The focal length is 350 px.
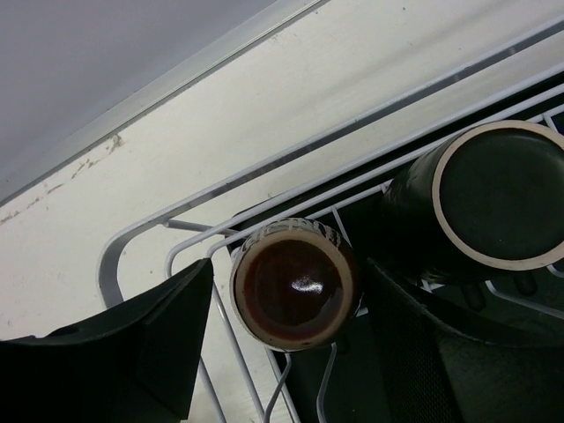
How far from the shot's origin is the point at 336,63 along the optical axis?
0.261m

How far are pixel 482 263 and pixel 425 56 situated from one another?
0.189m

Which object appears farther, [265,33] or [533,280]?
[265,33]

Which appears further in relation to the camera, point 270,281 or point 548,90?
point 548,90

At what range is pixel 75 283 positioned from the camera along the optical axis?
1.077ft

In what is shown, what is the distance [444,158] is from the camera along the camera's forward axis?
115 mm

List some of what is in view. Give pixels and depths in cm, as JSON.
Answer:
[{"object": "black cup", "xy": [489, 195], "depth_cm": 11.3}, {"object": "brown cup", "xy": [294, 283], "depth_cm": 13.3}]

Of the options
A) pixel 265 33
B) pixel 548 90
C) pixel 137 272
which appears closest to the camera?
pixel 548 90

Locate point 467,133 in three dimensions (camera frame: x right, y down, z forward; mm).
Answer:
(59, -28, 114)

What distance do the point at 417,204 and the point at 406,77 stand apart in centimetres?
15.7

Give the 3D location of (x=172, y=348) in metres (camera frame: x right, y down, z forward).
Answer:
(-0.033, 0.037, 0.096)

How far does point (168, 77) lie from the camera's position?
305 millimetres

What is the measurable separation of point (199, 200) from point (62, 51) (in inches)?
8.64

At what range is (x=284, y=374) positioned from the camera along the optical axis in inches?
7.74

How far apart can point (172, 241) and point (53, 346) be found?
0.259 m

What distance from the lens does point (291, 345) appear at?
0.127 meters

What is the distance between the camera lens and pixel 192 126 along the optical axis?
29.5 cm

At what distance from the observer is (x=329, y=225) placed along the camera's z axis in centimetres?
21.6
